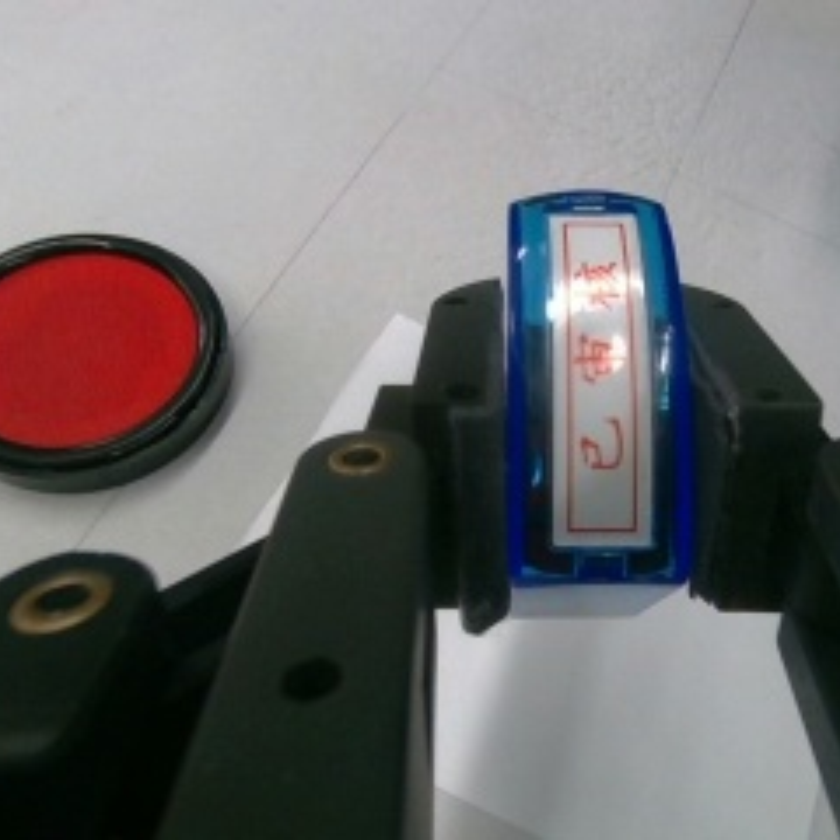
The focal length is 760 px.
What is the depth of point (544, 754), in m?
0.172
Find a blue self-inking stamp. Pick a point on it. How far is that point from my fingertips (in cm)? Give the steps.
Where the fingertips would meet: pixel (562, 387), depth: about 10.8 cm
Blue self-inking stamp: pixel (596, 337), depth: about 9.6 cm
Ahead = object depth - fingertip depth = 9.6 - 10.8 = -1.2 cm
Right of the fingertips: about 0.4 cm
Down from the fingertips: about -0.6 cm
Distance = sqrt(ahead^2 + right^2 + down^2) = sqrt((-1.2)^2 + 0.4^2 + (-0.6)^2) = 1.4 cm
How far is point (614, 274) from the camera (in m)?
0.099
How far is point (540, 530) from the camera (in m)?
0.096
